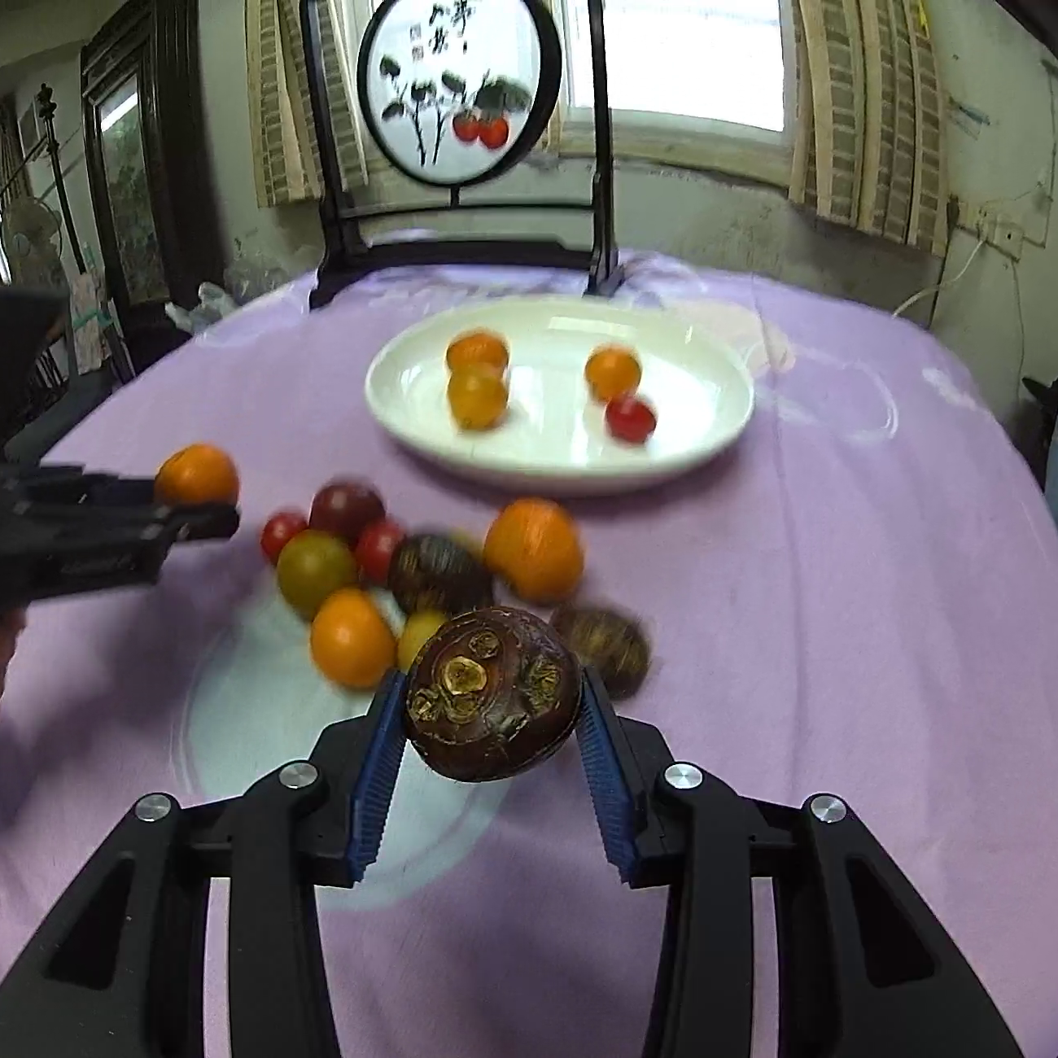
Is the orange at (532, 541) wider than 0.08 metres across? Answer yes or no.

no

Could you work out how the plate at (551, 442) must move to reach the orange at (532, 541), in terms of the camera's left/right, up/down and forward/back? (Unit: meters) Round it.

0.02 to the left, 0.06 down, 0.10 back

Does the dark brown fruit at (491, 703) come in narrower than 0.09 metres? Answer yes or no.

yes

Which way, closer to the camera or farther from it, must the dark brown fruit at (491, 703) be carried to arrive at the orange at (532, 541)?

farther

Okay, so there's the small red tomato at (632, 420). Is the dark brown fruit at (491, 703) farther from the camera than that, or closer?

closer

